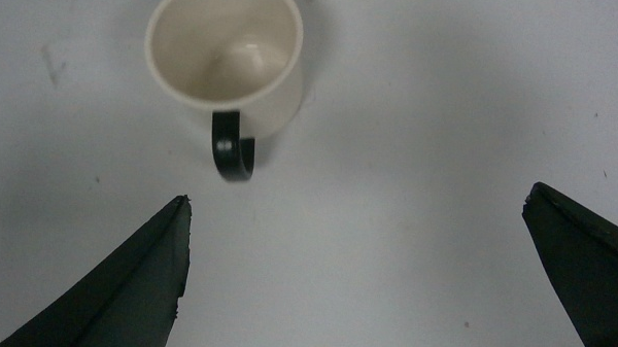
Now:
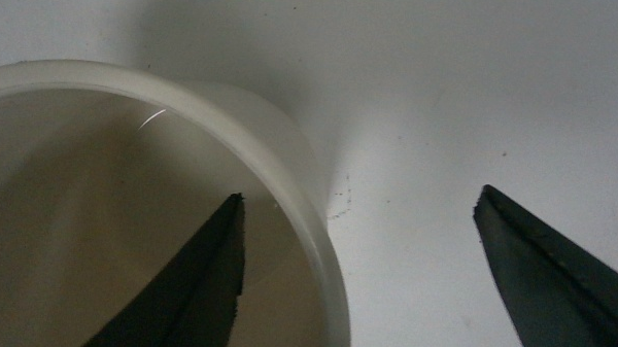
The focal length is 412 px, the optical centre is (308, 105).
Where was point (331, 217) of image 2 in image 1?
[302, 106]
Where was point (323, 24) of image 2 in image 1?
[308, 24]
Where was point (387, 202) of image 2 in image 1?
[331, 101]
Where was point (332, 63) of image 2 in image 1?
[310, 39]
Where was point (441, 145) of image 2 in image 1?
[358, 77]
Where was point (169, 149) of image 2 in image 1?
[228, 69]
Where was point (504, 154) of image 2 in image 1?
[389, 84]
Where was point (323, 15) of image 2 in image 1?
[308, 21]
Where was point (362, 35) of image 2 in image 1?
[324, 29]
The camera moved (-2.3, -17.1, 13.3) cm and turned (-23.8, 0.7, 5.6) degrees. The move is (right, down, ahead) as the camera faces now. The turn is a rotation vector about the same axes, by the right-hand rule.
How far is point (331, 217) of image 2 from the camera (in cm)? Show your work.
In image 1: (302, 106)
Lens distortion: small
Without the rotation = (302, 106) rotated by (23.8, -0.7, -5.6) degrees = (287, -74)
Disparity in y = -74 - 217 = -291 px
Pixels from centre = -74 - 105 = -179 px
Depth = (focal length * move down - pixels from centre * move ahead) / disparity = (412 * (-17.1) - (-179) * 13.3) / (-291) = (-7045.2 - (-2380.7)) / (-291) = -4664.5 / (-291) = 16.0 cm
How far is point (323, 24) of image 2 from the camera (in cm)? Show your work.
In image 1: (308, 24)
Lens distortion: small
Without the rotation = (308, 24) rotated by (23.8, -0.7, -5.6) degrees = (283, -182)
Disparity in y = -182 - 24 = -206 px
Pixels from centre = -182 - 105 = -287 px
Depth = (focal length * move down - pixels from centre * move ahead) / disparity = (412 * (-17.1) - (-287) * 13.3) / (-206) = (-7045.2 - (-3817.1)) / (-206) = -3228.1 / (-206) = 15.7 cm
